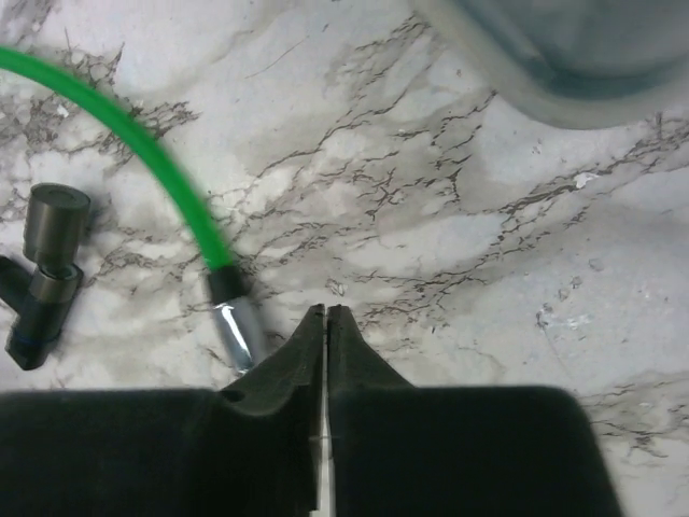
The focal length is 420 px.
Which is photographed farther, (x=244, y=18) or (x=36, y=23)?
(x=36, y=23)

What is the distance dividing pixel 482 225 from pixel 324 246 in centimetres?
7.8

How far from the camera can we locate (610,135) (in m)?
0.172

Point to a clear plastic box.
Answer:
(560,54)

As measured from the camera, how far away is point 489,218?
19.2 cm

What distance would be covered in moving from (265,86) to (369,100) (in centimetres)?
5.4

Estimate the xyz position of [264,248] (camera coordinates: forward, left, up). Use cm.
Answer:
(22.7, 4.5, 0.7)

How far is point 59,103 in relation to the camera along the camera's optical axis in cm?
24.4

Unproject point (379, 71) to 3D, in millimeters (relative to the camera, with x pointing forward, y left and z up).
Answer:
(191, -14, 86)

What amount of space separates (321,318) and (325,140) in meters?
0.104

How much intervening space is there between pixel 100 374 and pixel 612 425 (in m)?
0.302

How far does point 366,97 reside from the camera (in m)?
0.196

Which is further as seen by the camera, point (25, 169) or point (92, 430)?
point (25, 169)

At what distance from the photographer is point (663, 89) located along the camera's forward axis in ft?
0.536

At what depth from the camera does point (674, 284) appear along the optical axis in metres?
0.176

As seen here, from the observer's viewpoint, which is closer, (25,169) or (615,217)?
(615,217)

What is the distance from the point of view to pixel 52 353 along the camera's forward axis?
0.289 m

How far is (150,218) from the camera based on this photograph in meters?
0.243
